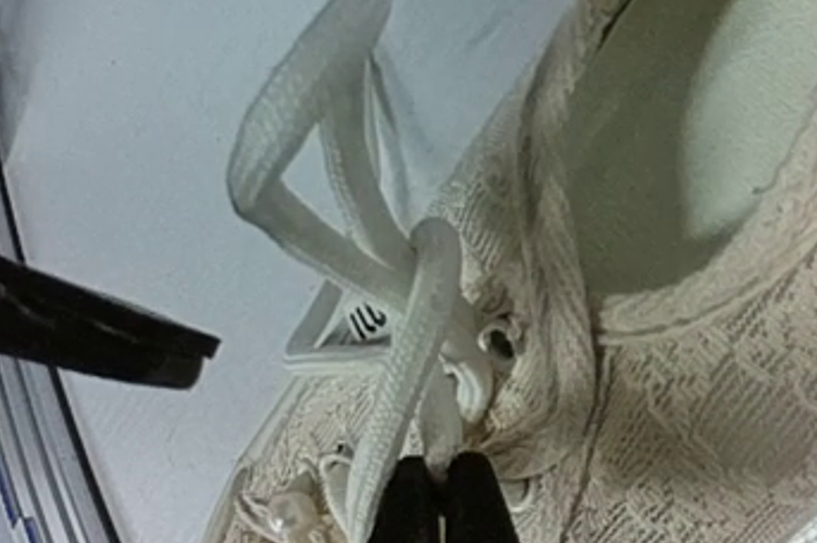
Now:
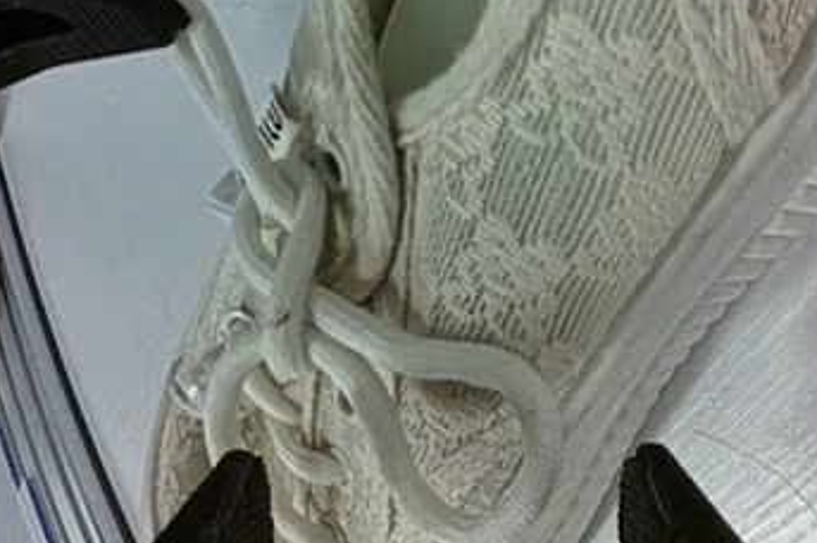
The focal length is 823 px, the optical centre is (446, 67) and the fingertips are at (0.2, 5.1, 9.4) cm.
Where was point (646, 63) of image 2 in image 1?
out of view
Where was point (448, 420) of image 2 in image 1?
out of view
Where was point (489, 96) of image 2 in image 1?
[717, 327]
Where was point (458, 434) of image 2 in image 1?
out of view
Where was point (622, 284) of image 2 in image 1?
[809, 508]
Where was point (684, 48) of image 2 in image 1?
out of view
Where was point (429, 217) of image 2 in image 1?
[626, 422]
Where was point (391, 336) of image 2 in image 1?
[554, 522]
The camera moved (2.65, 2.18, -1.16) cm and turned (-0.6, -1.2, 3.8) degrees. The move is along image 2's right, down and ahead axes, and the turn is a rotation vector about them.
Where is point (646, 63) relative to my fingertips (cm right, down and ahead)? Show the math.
Match in image 1: out of view, so can't triangulate
Depth ≈ 8.1 cm
Right of the camera = (x - centre x) · depth / focal length = (646 - 446) · 8.1 / 823 = 2.0 cm
Down from the camera = (y - centre y) · depth / focal length = (63 - 67) · 8.1 / 823 = 0.0 cm
From the fingertips = (right, down, depth) - fingertips = (2.0, 0.0, 8.1) - (0.2, 5.1, 9.4) = (1.8, -5.1, -1.3) cm
Between the fingers? no
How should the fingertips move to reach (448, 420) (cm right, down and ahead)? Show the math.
Match in image 1: out of view, so can't triangulate
Depth ≈ 10.2 cm
Right of the camera ≈ 0.0 cm
Down from the camera ≈ 4.7 cm
From the fingertips = (right, down, depth) - fingertips = (0.0, 4.7, 10.2) - (0.2, 5.1, 9.4) = (-0.2, -0.4, 0.8) cm
Between the fingers? maybe
